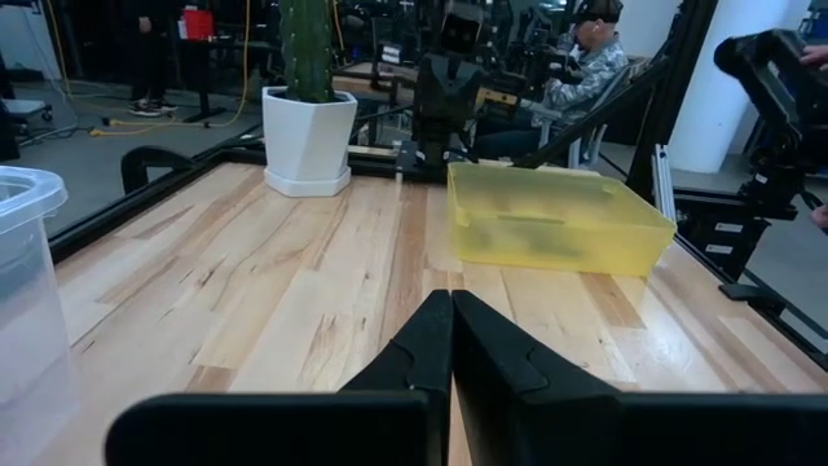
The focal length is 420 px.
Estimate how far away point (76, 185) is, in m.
2.669
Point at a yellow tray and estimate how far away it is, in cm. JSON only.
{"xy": [622, 233], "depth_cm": 47.3}
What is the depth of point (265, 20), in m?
3.952
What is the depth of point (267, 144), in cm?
60.9
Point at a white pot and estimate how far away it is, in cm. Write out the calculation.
Position in the image: (305, 127)
Edge pixels: (309, 104), (309, 196)
Apparent size = 196 - 104 = 92 px
True size ≈ 13.3 cm
Depth = focal length · true size / apparent size = 420 · 13.3 / 92 = 60.7 cm
